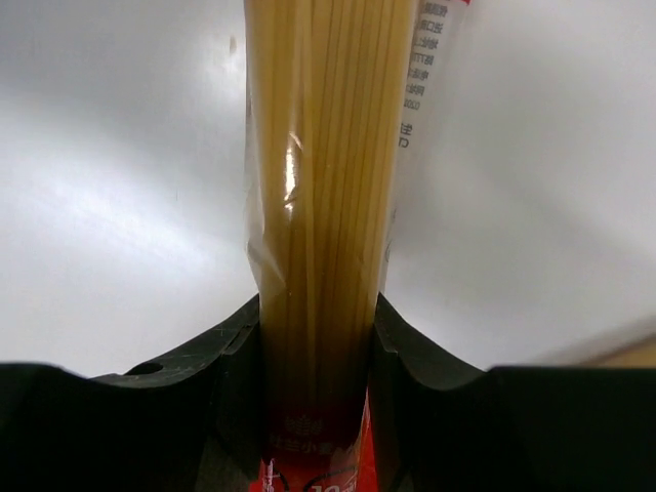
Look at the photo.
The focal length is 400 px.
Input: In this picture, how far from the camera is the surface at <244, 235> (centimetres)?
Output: 15.9 centimetres.
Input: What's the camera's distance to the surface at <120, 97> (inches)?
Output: 5.5 inches.
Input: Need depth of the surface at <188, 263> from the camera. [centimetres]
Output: 16.4 centimetres.
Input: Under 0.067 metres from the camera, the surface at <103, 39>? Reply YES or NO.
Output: NO.
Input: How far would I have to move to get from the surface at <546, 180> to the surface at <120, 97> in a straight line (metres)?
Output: 0.159 metres.
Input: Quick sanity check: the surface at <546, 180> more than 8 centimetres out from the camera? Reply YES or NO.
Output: YES.
